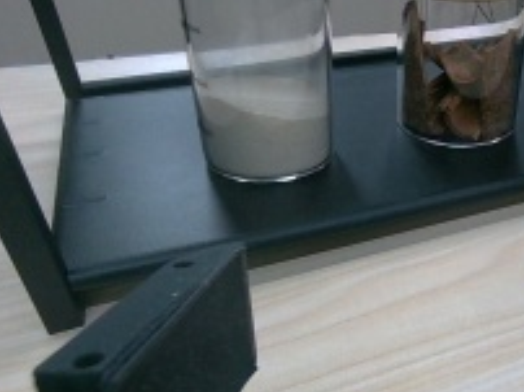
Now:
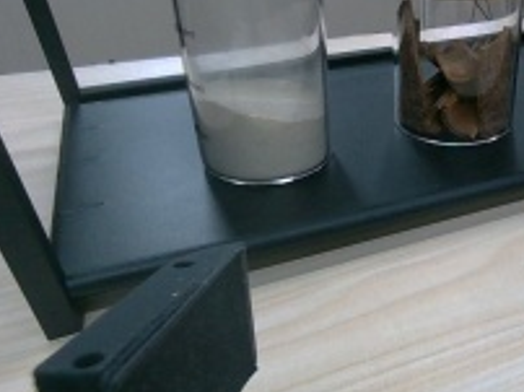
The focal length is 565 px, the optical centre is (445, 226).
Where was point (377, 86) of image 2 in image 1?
[381, 86]
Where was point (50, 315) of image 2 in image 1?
[52, 309]
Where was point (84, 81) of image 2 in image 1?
[86, 76]
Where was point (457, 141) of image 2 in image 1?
[459, 142]
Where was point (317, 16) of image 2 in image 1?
[323, 15]
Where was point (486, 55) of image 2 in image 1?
[490, 57]
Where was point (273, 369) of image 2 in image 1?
[274, 368]
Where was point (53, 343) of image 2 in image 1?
[53, 338]
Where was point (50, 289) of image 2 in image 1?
[52, 283]
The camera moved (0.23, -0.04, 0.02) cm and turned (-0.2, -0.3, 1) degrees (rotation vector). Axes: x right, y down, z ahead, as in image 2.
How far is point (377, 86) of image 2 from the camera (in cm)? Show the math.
In image 1: (381, 86)
Lens distortion: small
Corrected for the turn = (381, 86) rotated by (0.2, 0.3, -1) degrees = (381, 85)
Parallax in x = 381 - 377 = 4 px, too small to triangulate
Depth by eye ≈ 35.1 cm
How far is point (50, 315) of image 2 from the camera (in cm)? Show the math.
In image 1: (52, 309)
Lens distortion: small
Corrected for the turn = (52, 309) rotated by (0.2, 0.3, -1) degrees = (58, 313)
Parallax in x = 58 - 50 = 8 px, too small to triangulate
Depth by eye ≈ 17.5 cm
